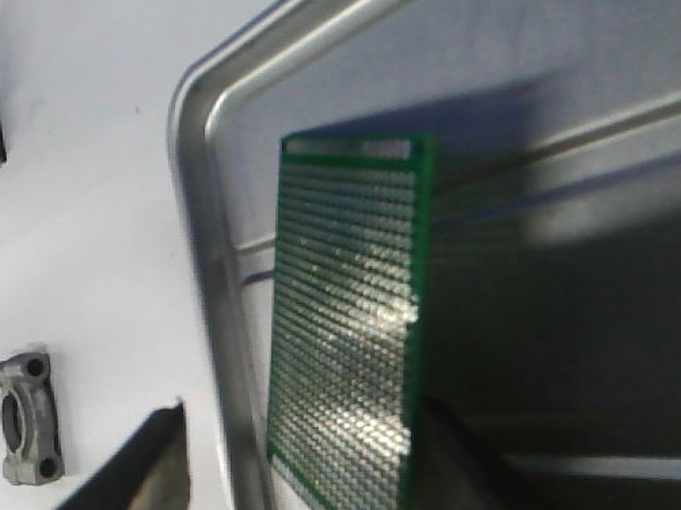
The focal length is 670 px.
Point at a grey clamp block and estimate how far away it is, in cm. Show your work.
Position in the image: (29, 414)
Opposite edges: (21, 355), (35, 484)
Size in pixels = sqrt((35 - 21)**2 + (484 - 355)**2) = 130 px
Real size ~ 5.1 cm
Depth = focal length * real size / size in pixels = 670 * 5.1 / 130 = 26.3 cm
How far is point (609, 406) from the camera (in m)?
0.105
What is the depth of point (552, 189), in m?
0.109
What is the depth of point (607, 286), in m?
0.104
